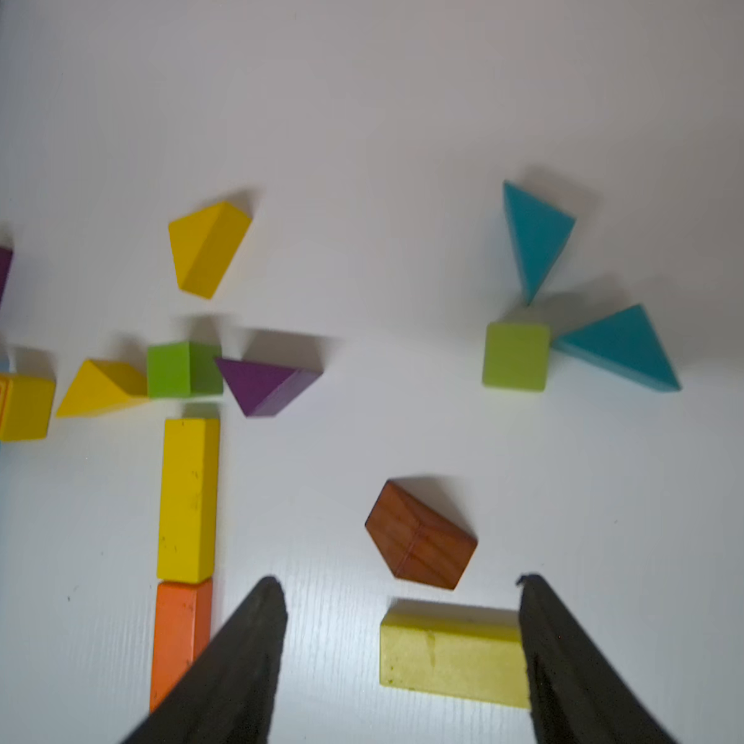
### Find the true width of the yellow bar located at (189, 435).
About 32 mm

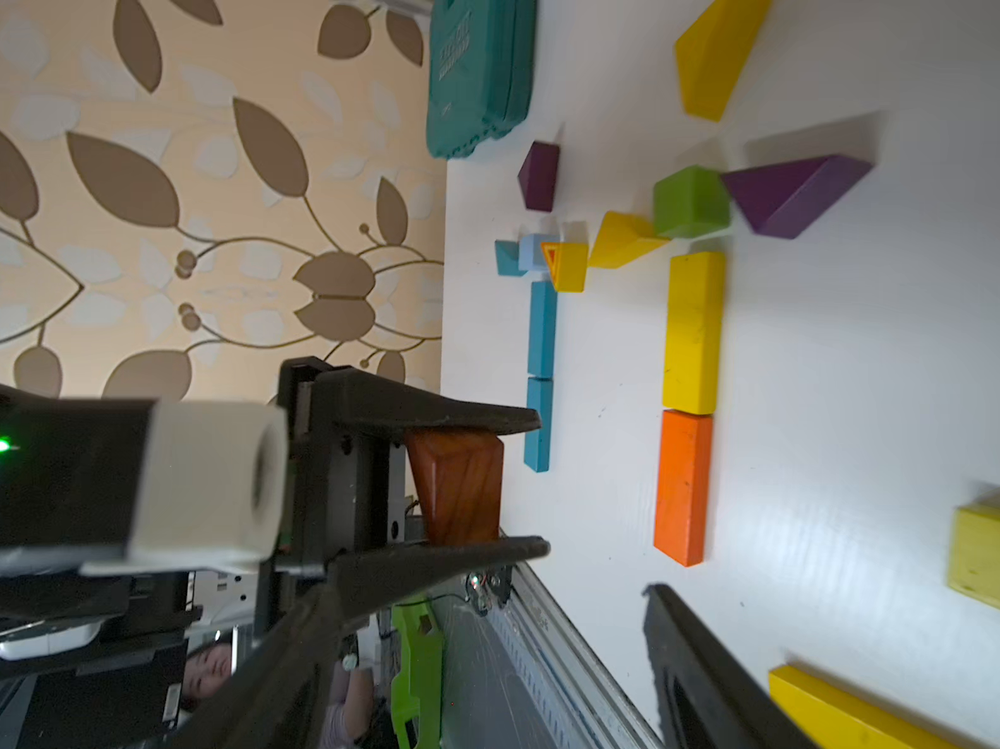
### Find the true width of the brown block located at (456, 459).
About 34 mm

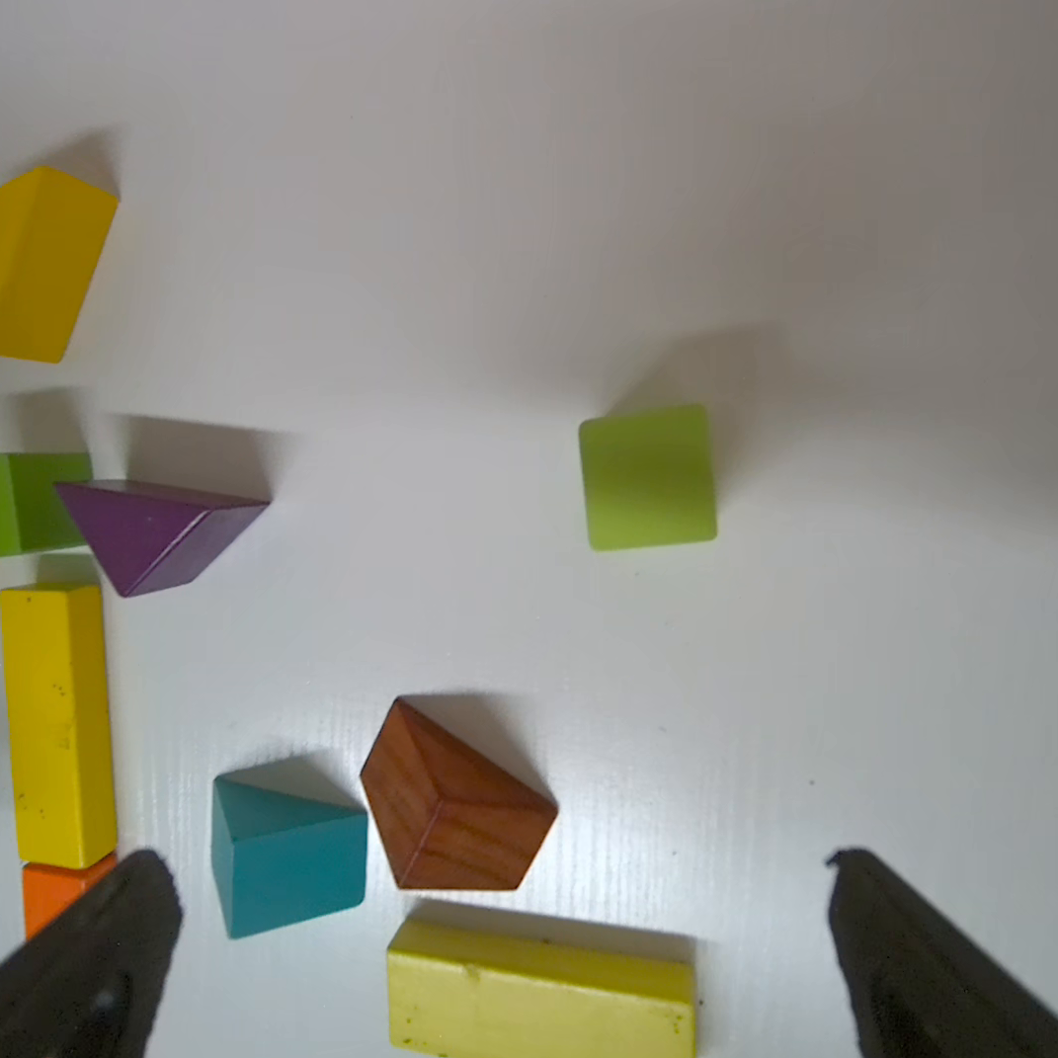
### Find the true width of the light green cube located at (644, 450).
About 30 mm

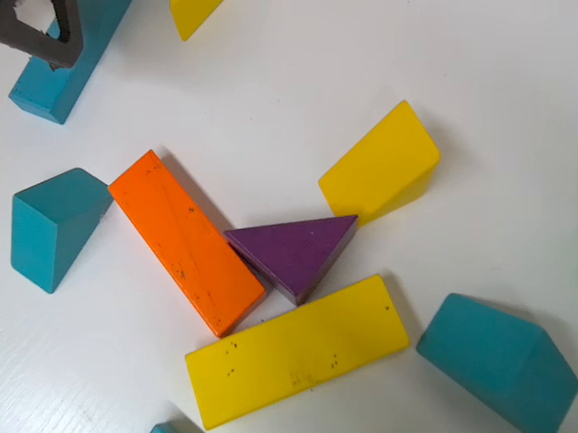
### Find the true width of the teal block located at (486, 347).
About 33 mm

